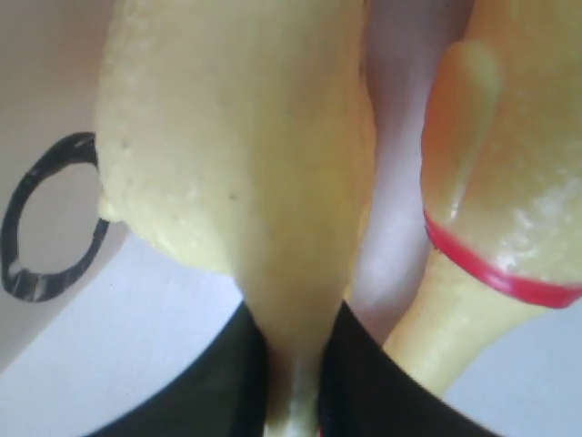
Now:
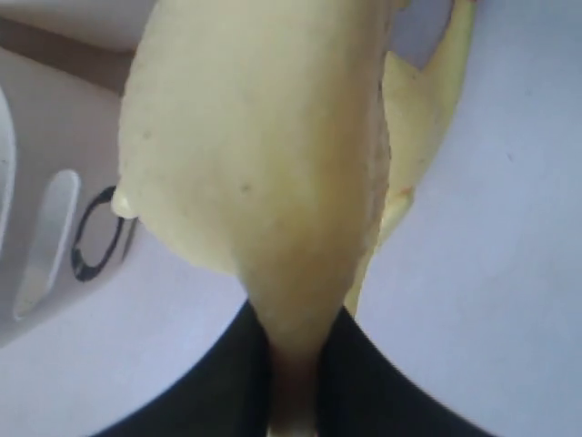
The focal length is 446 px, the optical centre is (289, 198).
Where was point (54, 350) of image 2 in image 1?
[70, 320]
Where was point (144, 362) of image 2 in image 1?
[191, 344]
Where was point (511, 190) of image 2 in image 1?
out of view
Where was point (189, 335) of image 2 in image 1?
hidden
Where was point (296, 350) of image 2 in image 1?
moved
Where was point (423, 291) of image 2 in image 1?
out of view
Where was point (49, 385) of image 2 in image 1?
[77, 357]
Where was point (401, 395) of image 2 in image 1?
on the gripper
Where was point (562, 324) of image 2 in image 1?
out of view
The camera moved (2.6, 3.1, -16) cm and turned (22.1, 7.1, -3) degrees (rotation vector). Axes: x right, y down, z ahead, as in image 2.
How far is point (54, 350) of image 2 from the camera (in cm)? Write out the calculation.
Same point in image 1: (70, 320)
Lens distortion: small
Without the rotation = (70, 320) rotated by (-22.1, -7.1, 3) degrees = (-77, 543)
Disparity in y = 543 - 350 = 193 px
Pixels from centre = 543 - 198 = 345 px
Depth = (focal length · move down - pixels from centre · move ahead) / disparity = (446 · 3.1 - 345 · (-16)) / 193 = (1382.6 - (-5520)) / 193 = 6902.6 / 193 = 35.8 cm
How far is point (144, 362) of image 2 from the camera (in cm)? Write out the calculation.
Same point in image 1: (191, 344)
Lens distortion: small
Without the rotation = (191, 344) rotated by (-22.1, -7.1, 3) degrees = (82, 579)
Disparity in y = 579 - 362 = 217 px
Pixels from centre = 579 - 198 = 381 px
Depth = (focal length · move down - pixels from centre · move ahead) / disparity = (446 · 3.1 - 381 · (-16)) / 217 = (1382.6 - (-6096)) / 217 = 7478.6 / 217 = 34.5 cm
